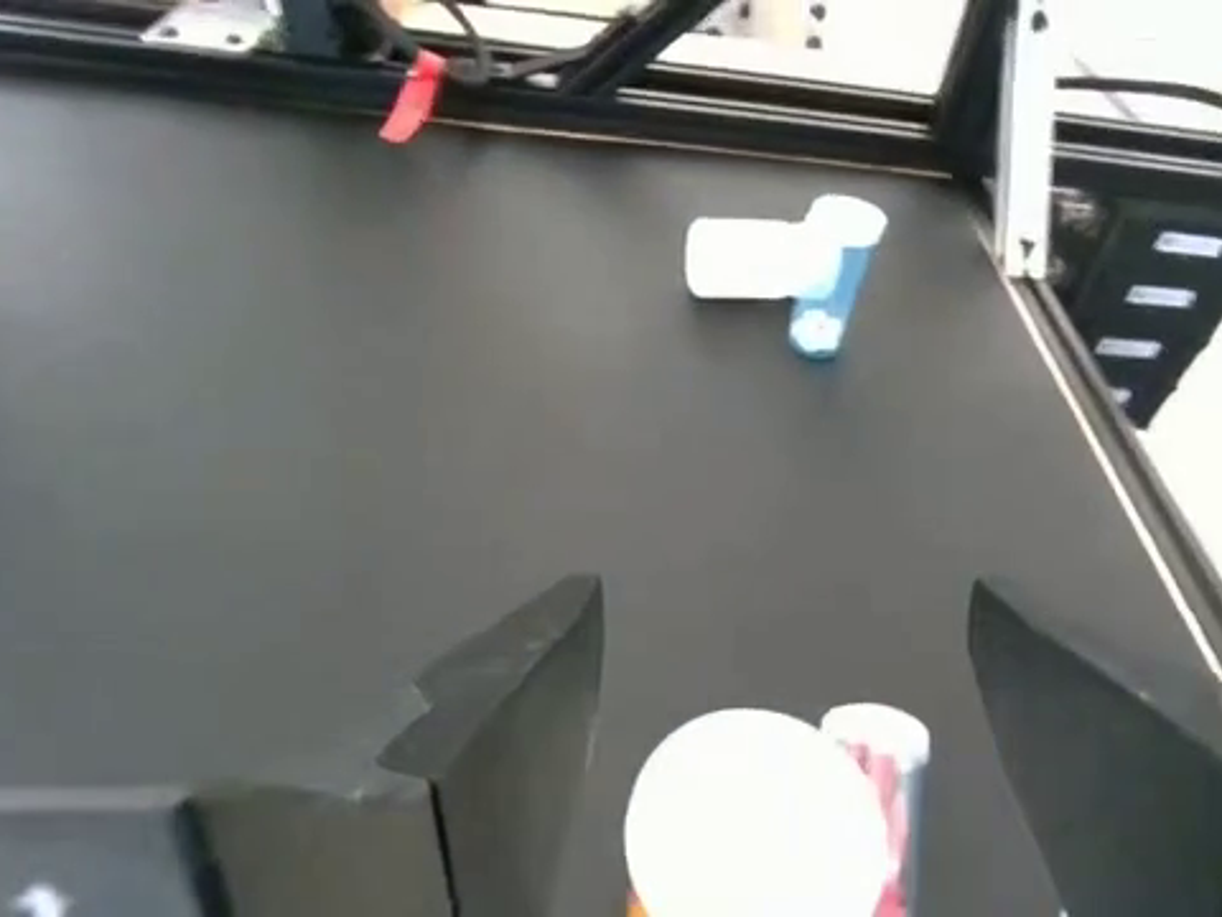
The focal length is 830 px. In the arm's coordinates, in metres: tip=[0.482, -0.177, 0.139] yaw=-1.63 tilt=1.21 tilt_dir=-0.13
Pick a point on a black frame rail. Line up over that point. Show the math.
Black frame rail: at (973, 108)
Spot straight below the gripper: (716, 805)
Offset right in the picture ≈ 0.145 m
Offset up in the picture ≈ 0.410 m
Picture right, in the arm's axes = (cos(yaw), sin(yaw)) = (cos(-1.63), sin(-1.63)) = (-0.059, -0.998)
Picture up, in the arm's axes = (-sin(yaw), cos(yaw)) = (0.998, -0.059)
Move = offset right × picture right + offset up × picture up = 0.145 × (-0.059, -0.998) + 0.410 × (0.998, -0.059) = (0.401, -0.169) m
Target = tip + move = (0.482, -0.177) + (0.401, -0.169) = (0.883, -0.346) m
Distance to move = √(0.401² + (-0.169)²) = 0.435 m
Lined up before moving (within 0.02 m)? 0.435 ≥ 0.02, so no
